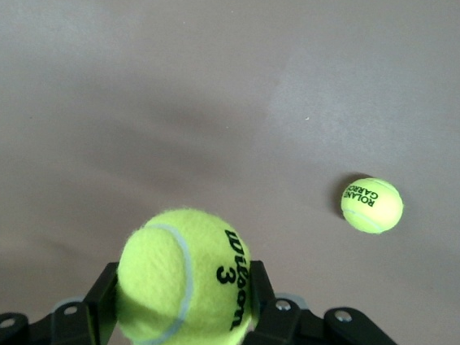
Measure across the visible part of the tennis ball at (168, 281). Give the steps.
Physical size ≈ 5.5 cm
Endpoints: (118, 281), (249, 281)
Size in the image = 249 − 118 = 131 px
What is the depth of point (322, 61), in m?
0.404
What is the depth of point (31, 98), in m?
0.481
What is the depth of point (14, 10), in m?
0.464
